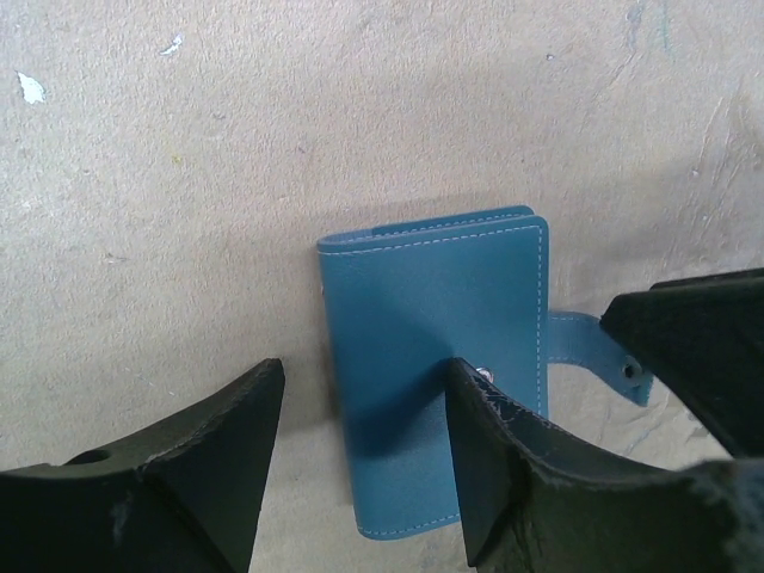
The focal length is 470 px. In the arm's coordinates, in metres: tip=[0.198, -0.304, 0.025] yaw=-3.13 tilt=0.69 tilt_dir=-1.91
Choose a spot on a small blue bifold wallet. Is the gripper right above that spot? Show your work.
Small blue bifold wallet: at (420, 293)
Where the gripper would land: (362, 368)
Error right in the picture ≈ 0.015 m
Error up in the picture ≈ 0.025 m
Picture right, in the arm's axes = (cos(yaw), sin(yaw)) = (cos(-3.13), sin(-3.13)) = (-1.000, -0.012)
Picture up, in the arm's axes = (-sin(yaw), cos(yaw)) = (0.012, -1.000)
Move = error right · picture right + error up · picture up = 0.015 · (-1.000, -0.012) + 0.025 · (0.012, -1.000) = (-0.015, -0.025) m
Target = tip + move = (0.198, -0.304) + (-0.015, -0.025) = (0.183, -0.329) m
Length of the move = √((-0.015)² + (-0.025)²) = 0.029 m
Lined up (within 0.02 m)? 0.029 ≥ 0.02, so no
